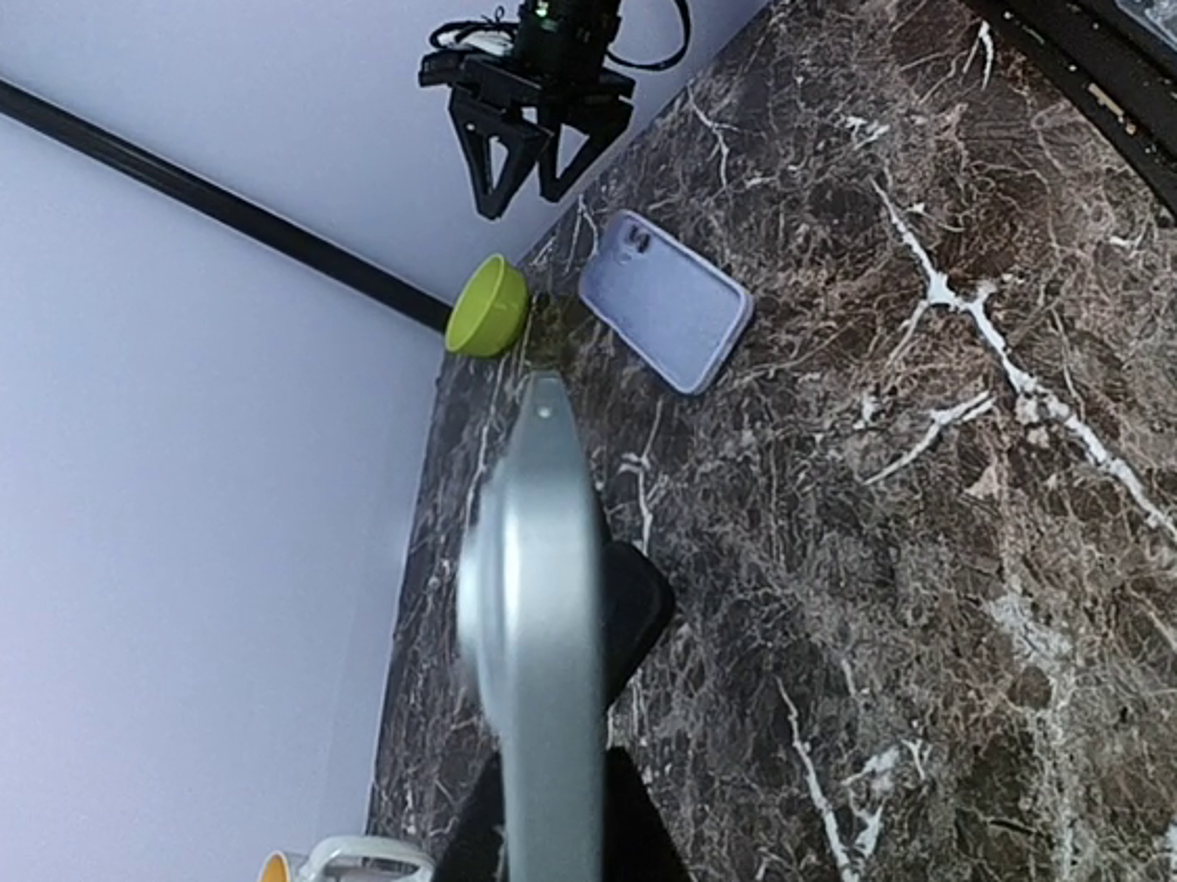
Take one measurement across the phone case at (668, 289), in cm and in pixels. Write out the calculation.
Real size ~ 8.0 cm
Opposite edges: (630, 344), (694, 254)
Size in the image = sqrt((694 - 630)**2 + (344 - 254)**2) = 110 px
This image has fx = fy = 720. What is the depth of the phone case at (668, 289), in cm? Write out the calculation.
Depth = focal length * real size / size in the image = 720 * 8.0 / 110 = 52.4 cm
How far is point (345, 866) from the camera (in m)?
0.377
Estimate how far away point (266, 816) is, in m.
0.545
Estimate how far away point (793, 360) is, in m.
0.376
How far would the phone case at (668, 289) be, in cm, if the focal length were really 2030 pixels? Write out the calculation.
Depth = focal length * real size / size in the image = 2030 * 8.0 / 110 = 147.6 cm
